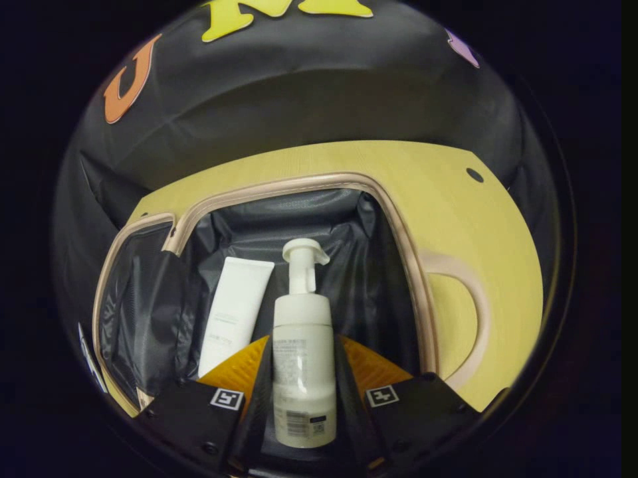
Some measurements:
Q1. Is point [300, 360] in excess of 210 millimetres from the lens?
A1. No

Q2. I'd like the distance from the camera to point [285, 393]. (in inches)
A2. 3.3 inches

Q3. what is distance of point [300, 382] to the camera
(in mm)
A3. 88 millimetres

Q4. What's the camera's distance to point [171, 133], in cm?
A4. 37.9 centimetres

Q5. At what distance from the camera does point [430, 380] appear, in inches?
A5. 2.7 inches

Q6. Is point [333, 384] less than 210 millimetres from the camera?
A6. Yes

